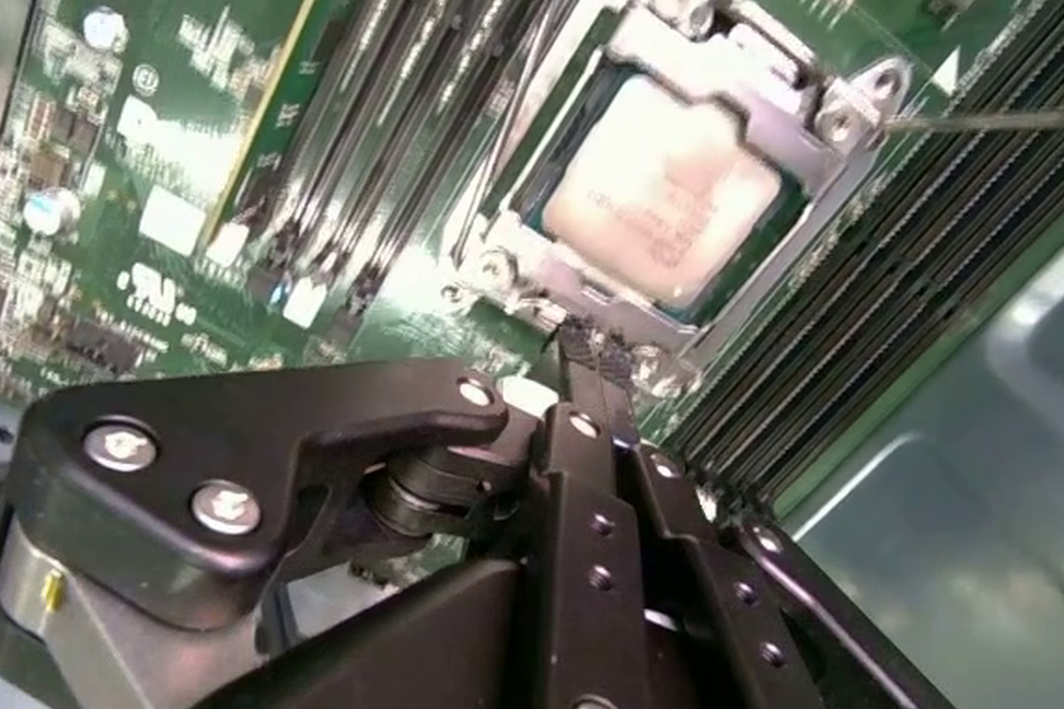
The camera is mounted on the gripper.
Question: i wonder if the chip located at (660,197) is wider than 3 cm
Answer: yes

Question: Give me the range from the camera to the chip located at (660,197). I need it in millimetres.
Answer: Somewhere near 165 mm.

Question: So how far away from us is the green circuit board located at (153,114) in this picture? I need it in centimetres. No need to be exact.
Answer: About 17 cm.

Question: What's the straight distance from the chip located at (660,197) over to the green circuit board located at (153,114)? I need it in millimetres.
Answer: Estimated: 116 mm.

